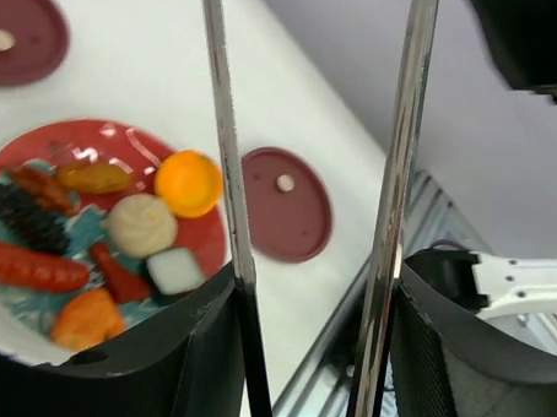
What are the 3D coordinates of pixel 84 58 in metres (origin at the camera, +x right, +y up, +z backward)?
(-0.198, 0.154, -0.500)

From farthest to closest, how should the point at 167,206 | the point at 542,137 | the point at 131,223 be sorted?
the point at 542,137
the point at 167,206
the point at 131,223

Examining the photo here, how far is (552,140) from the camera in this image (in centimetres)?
66.2

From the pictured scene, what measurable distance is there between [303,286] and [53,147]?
29.2 cm

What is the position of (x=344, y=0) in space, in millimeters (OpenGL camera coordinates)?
(97, 308, -699)

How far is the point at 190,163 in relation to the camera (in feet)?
1.523

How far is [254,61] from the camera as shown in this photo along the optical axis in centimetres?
65.5

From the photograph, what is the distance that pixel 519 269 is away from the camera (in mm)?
482

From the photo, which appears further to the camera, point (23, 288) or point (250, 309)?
point (23, 288)

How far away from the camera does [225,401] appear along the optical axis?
0.109 meters

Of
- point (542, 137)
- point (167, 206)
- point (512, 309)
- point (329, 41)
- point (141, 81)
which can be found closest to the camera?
point (167, 206)

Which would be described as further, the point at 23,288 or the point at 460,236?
the point at 460,236

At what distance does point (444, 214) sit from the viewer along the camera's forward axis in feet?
2.564

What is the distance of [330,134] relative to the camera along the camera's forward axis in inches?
27.12

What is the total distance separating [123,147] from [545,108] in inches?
21.88

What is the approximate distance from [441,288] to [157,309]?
272 mm

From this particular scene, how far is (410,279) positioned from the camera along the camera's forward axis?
0.389 feet

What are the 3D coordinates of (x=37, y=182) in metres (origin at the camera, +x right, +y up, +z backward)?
(-0.193, 0.021, -0.396)

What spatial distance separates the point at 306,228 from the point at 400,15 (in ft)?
1.128

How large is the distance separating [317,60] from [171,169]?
0.409 m

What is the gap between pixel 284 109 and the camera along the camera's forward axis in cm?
65.1

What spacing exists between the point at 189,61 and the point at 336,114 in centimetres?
24.0

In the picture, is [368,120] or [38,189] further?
[368,120]
